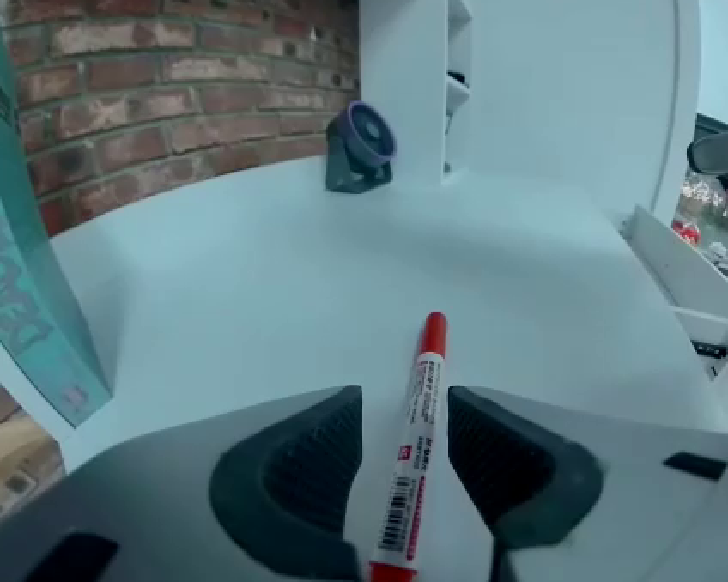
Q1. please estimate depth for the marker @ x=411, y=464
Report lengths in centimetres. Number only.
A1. 9.8

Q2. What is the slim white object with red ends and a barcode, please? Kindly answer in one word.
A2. Marker

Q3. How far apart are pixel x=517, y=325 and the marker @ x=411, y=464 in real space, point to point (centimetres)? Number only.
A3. 12.7

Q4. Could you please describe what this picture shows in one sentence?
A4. A gripper's two dark fingers are positioned around a red and white marker on a white surface, with a small dark round-headed device and a brick wall behind it.

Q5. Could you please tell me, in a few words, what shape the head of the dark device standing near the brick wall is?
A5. Round, like a disc

